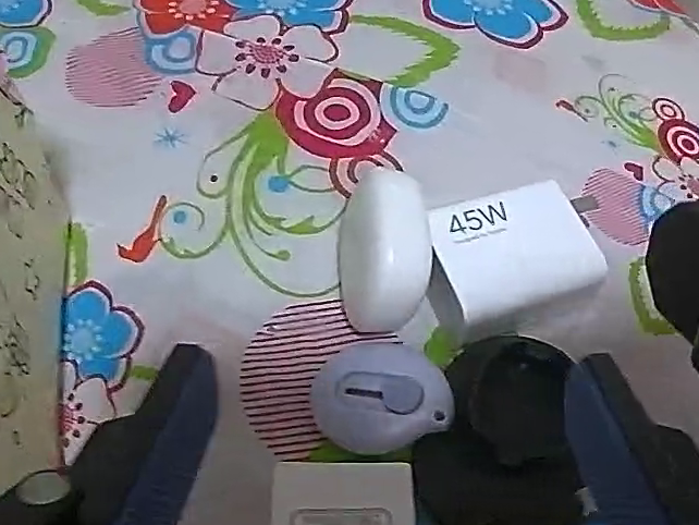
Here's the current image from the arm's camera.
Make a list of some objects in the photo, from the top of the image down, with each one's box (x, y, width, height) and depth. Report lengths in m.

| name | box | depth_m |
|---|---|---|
| white power adapter | [427, 181, 181, 160] | 0.219 |
| purple oval gadget | [310, 342, 144, 114] | 0.200 |

